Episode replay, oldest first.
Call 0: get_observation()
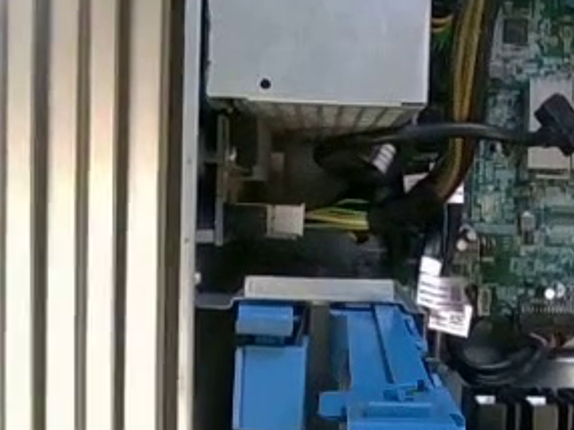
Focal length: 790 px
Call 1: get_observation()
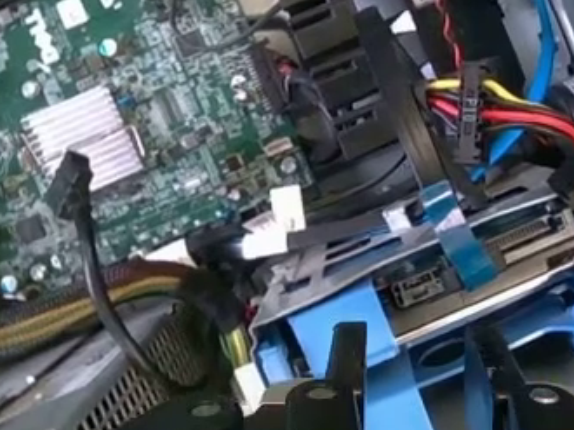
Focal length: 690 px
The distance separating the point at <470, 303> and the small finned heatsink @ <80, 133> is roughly 21.3 centimeters.
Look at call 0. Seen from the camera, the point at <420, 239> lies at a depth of 32.1 centimeters.
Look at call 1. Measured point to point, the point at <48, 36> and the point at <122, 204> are 8.9 centimeters apart.
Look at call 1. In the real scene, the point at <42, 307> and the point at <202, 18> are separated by 15.2 centimeters, point to point.
